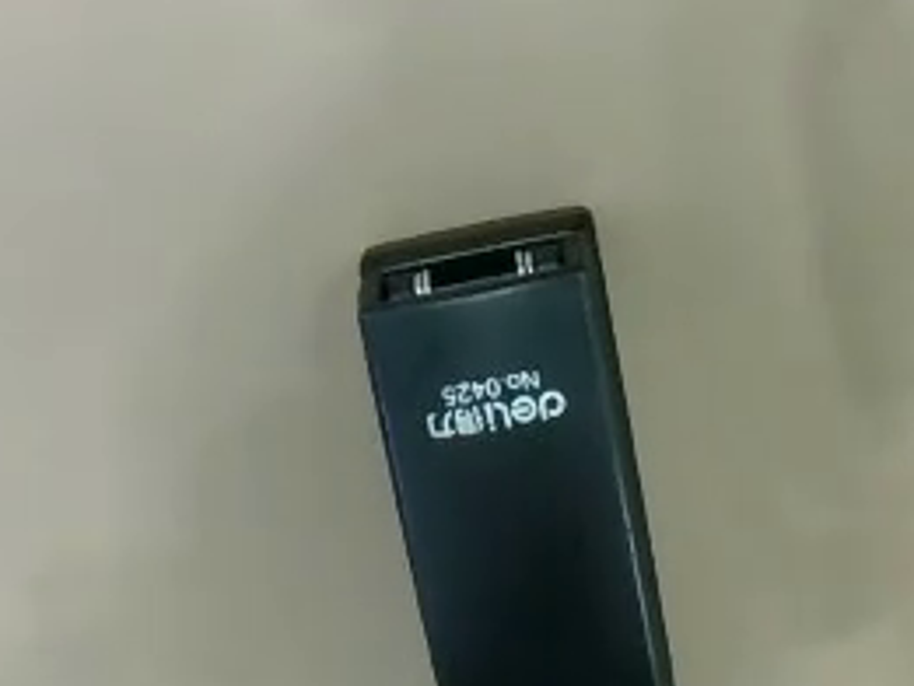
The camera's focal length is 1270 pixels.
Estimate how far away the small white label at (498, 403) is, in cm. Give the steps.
Real size ~ 1.5 cm
Edges: (429, 413), (561, 395)
Apparent size = sqrt((561 - 429)**2 + (413 - 395)**2) = 133 px
Distance = focal length * real size / apparent size = 1270 * 1.5 / 133 = 14.3 cm
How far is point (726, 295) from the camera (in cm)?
17.9
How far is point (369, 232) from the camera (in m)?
0.175
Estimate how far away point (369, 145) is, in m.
0.170
